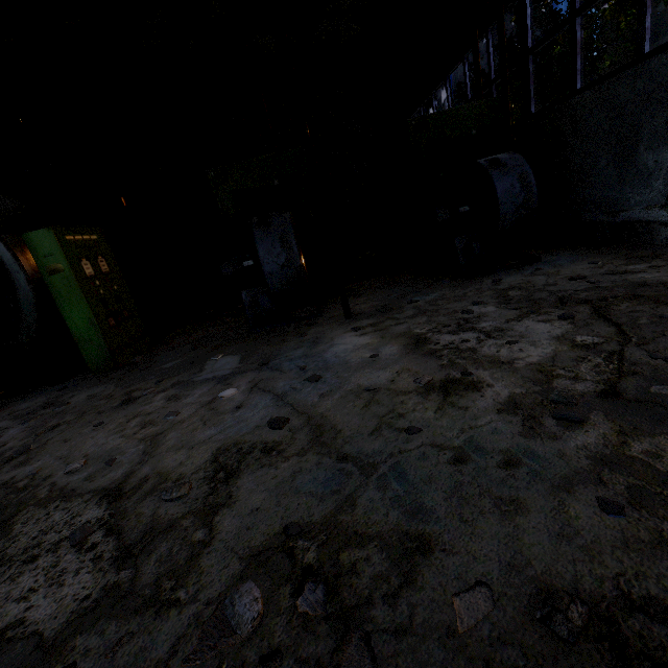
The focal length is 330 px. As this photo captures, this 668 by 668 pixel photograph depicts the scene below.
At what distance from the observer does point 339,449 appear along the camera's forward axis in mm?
2344

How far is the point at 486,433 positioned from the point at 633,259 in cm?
461

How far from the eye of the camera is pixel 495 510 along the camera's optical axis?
162cm

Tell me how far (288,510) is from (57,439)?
10.6ft

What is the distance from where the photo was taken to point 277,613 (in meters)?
1.42

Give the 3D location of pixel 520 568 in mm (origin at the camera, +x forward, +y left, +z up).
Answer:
(1356, -757, -952)

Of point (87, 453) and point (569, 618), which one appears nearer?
point (569, 618)

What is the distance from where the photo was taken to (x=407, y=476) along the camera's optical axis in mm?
1961

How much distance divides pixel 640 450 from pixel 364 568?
1552 millimetres

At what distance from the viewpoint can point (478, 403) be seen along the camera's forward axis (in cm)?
246

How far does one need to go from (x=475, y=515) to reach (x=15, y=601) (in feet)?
8.07

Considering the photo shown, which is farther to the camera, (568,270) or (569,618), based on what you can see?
(568,270)

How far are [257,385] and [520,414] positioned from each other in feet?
8.50

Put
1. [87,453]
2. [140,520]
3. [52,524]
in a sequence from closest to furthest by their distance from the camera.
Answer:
[140,520]
[52,524]
[87,453]

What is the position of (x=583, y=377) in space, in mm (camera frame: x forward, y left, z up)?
(2459, -1840, -319)

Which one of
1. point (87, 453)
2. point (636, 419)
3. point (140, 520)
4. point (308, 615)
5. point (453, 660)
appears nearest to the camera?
point (453, 660)

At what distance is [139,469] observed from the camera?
2711mm

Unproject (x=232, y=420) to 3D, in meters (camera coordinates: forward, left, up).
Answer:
(3.12, 0.95, -0.81)

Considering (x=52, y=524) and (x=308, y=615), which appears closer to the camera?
(x=308, y=615)

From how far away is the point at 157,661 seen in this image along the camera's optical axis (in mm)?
1352

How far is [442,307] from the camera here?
482 centimetres

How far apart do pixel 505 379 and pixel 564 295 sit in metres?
2.20

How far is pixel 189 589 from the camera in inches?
63.6
